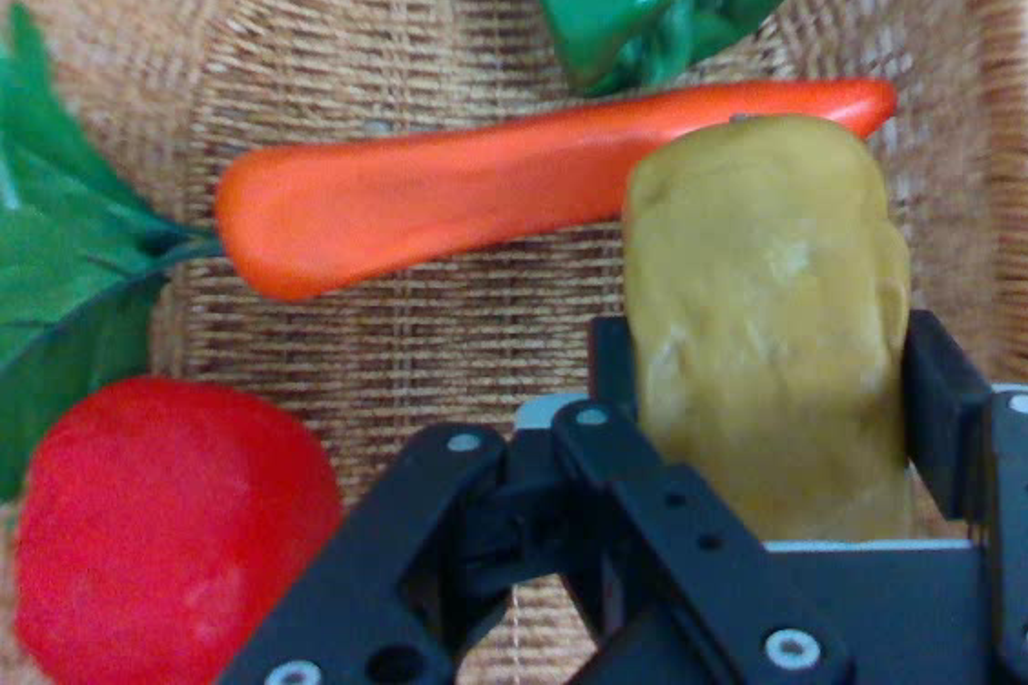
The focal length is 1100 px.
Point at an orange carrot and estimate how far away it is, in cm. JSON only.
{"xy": [318, 219], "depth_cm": 27.6}
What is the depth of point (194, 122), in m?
0.320
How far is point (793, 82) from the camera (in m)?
0.297
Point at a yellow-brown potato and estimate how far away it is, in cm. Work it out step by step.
Pixel: (768, 270)
Edges: (634, 330), (905, 328)
Size in pixels = √((905 − 634)² + (330 − 328)²) = 271 px
Real size ≈ 4.3 cm
Depth = focal length × real size / size in pixels = 1100 × 4.3 / 271 = 17.5 cm
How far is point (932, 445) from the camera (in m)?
0.164
